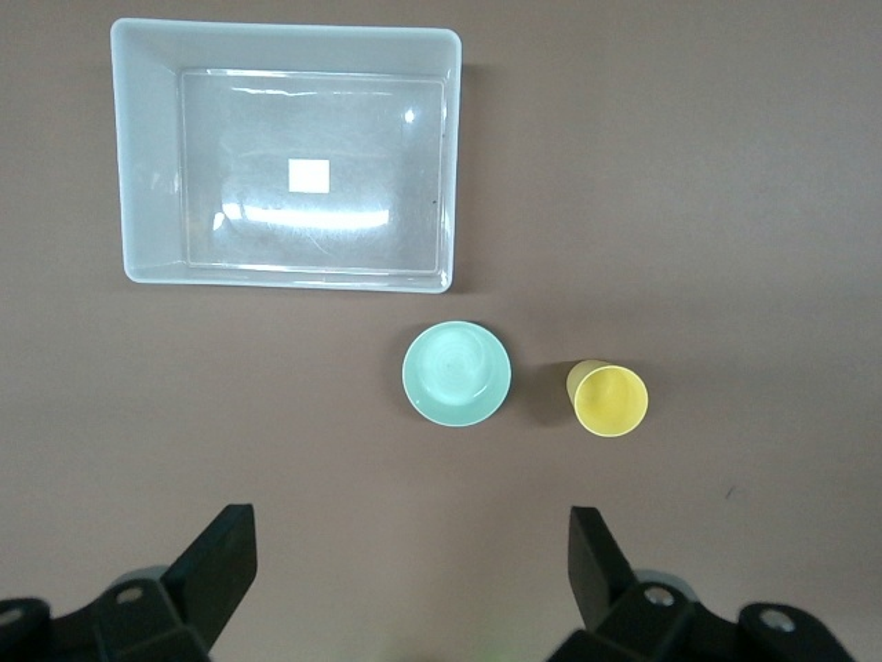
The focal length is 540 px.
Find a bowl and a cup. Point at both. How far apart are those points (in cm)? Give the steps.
Bowl: pixel (455, 374), depth ~ 63.1 cm
Cup: pixel (607, 397), depth ~ 60.4 cm
Offset across the image ~ 17.3 cm
Depth offset = 63.1 - 60.4 = 2.7 cm
Straight-line distance = sqrt(offset across the image**2 + depth offset**2) = sqrt(17.3**2 + 2.7**2) = 17.5 cm
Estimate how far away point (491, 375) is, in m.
0.624
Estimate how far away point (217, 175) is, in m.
0.593
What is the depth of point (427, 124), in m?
0.586
